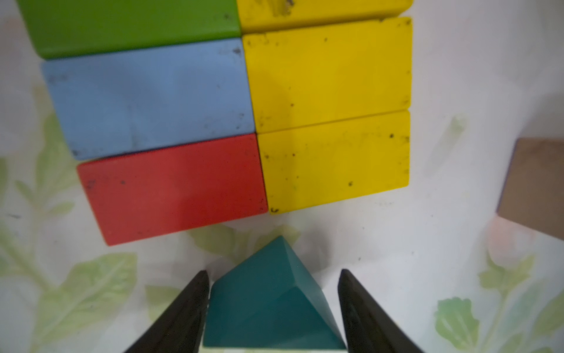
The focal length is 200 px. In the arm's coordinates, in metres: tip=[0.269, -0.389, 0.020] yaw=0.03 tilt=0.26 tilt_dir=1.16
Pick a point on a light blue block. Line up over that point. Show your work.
Light blue block: at (134, 101)
Spot straight below the gripper: (276, 282)
Offset right in the image: about -0.048 m
Offset up in the image: about 0.076 m
Image right, in the arm's axes = (cos(yaw), sin(yaw)) = (cos(0.03), sin(0.03)) = (1.000, 0.030)
Image up, in the arm's axes = (-sin(yaw), cos(yaw)) = (-0.030, 1.000)
Move = offset right * image right + offset up * image up = -0.048 * (1.000, 0.030) + 0.076 * (-0.030, 1.000) = (-0.050, 0.075) m
New position = tip + move = (0.269, -0.389) + (-0.050, 0.075) = (0.219, -0.314) m
Length of the move = sqrt((-0.050)^2 + 0.075^2) = 0.090 m
Already lined up (within 0.02 m)? 0.090 >= 0.02, so no
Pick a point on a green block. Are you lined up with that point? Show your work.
Green block: at (269, 309)
Spot straight below the gripper: (276, 282)
Offset right in the image: about -0.006 m
Offset up in the image: about 0.009 m (measured parallel to the ground, though from here the point appears below the landing spot)
Image right, in the arm's axes = (cos(yaw), sin(yaw)) = (cos(0.03), sin(0.03)) = (1.000, 0.030)
Image up, in the arm's axes = (-sin(yaw), cos(yaw)) = (-0.030, 1.000)
Move = offset right * image right + offset up * image up = -0.006 * (1.000, 0.030) + 0.009 * (-0.030, 1.000) = (-0.006, 0.009) m
New position = tip + move = (0.269, -0.389) + (-0.006, 0.009) = (0.263, -0.380) m
Length of the move = sqrt((-0.006)^2 + 0.009^2) = 0.011 m
Lined up (within 0.02 m)? 0.011 < 0.02, so yes
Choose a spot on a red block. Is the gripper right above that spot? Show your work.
Red block: at (169, 190)
Spot straight below the gripper: (276, 282)
Offset right in the image: about -0.041 m
Offset up in the image: about 0.047 m
Image right, in the arm's axes = (cos(yaw), sin(yaw)) = (cos(0.03), sin(0.03)) = (1.000, 0.030)
Image up, in the arm's axes = (-sin(yaw), cos(yaw)) = (-0.030, 1.000)
Move = offset right * image right + offset up * image up = -0.041 * (1.000, 0.030) + 0.047 * (-0.030, 1.000) = (-0.042, 0.046) m
New position = tip + move = (0.269, -0.389) + (-0.042, 0.046) = (0.227, -0.343) m
Length of the move = sqrt((-0.042)^2 + 0.046^2) = 0.062 m
Lined up (within 0.02 m)? 0.062 >= 0.02, so no
